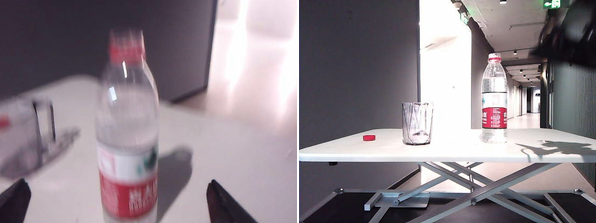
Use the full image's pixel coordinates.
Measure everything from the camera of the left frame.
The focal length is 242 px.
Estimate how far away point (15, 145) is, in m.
0.337
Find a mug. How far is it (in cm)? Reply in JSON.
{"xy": [13, 137], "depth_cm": 33.0}
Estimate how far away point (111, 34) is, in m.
1.510
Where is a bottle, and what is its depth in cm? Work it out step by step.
Location: (128, 132)
Edges: (95, 126), (157, 126)
Apparent size = 157 - 95 = 62 px
Actual size ~ 6.0 cm
Depth = focal length * actual size / apparent size = 242 * 6.0 / 62 = 23.4 cm
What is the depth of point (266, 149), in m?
0.429
